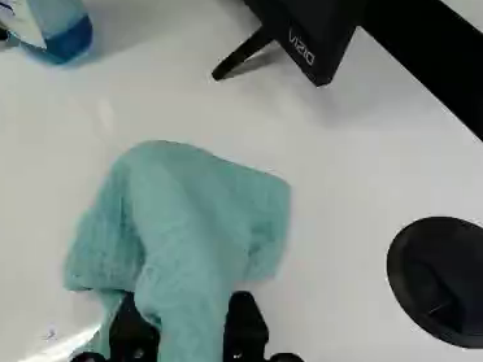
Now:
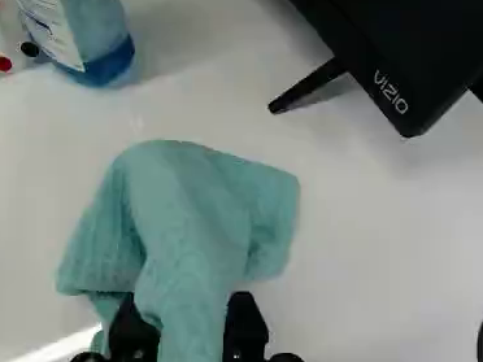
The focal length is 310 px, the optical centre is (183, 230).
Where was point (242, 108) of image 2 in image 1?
[188, 76]
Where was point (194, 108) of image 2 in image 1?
[146, 78]
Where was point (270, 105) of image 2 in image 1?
[213, 74]
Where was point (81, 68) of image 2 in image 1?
[42, 44]
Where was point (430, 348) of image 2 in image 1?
[345, 264]
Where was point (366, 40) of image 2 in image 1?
[280, 5]
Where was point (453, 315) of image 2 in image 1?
[366, 237]
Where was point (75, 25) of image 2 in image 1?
[34, 4]
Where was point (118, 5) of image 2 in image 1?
out of view
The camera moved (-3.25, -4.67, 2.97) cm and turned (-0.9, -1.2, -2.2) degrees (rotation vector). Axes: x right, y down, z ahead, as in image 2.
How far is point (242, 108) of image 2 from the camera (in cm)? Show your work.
Same point in image 1: (188, 76)
Lens distortion: small
Corrected for the turn = (188, 76) rotated by (0.9, 1.2, 2.2) degrees = (201, 70)
Shift in x = 201 - 242 = -41 px
Pixels from centre = 201 - 183 = 18 px
Depth = (focal length * move right - pixels from centre * move ahead) / shift = (310 * (-3.25) - 18 * 2.97) / (-41) = (-1007.5 - 53.46) / (-41) = -1060.96 / (-41) = 25.9 cm
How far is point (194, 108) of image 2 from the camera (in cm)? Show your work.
Same point in image 1: (146, 78)
Lens distortion: small
Corrected for the turn = (146, 78) rotated by (0.9, 1.2, 2.2) degrees = (158, 71)
Shift in y = 71 - 108 = -37 px
Pixels from centre = 71 - 230 = -159 px
Depth = (focal length * move down - pixels from centre * move ahead) / shift = (310 * (-4.67) - (-159) * 2.97) / (-37) = (-1447.7 - (-472.23)) / (-37) = -975.47 / (-37) = 26.4 cm
